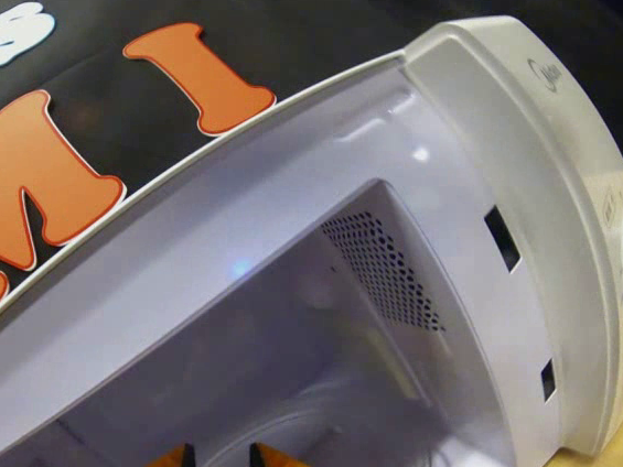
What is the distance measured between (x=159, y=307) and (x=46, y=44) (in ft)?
2.36

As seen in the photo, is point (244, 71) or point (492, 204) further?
point (244, 71)

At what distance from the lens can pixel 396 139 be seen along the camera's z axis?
3.41 inches

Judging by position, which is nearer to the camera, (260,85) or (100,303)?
(100,303)

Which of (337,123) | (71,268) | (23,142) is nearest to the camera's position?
(71,268)

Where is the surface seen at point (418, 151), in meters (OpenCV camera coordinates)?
(0.029, -0.025, 0.089)

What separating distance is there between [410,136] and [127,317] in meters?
0.08

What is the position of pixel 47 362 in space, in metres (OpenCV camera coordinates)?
(-0.054, 0.030, 0.053)

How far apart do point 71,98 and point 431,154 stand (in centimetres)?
58.8

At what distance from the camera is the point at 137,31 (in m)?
0.50

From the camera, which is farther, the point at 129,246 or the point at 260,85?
the point at 260,85

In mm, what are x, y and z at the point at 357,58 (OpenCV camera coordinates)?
(123, -416, 662)

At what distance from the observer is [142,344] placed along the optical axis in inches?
2.44

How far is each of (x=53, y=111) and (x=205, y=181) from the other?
0.57 m

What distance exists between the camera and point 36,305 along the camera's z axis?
5.4cm

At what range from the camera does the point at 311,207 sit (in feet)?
0.25

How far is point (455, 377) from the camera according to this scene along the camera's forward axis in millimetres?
121

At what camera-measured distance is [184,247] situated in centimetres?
6.7

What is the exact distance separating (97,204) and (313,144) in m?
0.47

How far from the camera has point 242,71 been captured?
563mm

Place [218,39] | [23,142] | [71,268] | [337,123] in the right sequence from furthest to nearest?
[218,39]
[23,142]
[337,123]
[71,268]

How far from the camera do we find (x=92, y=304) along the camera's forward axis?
0.06m
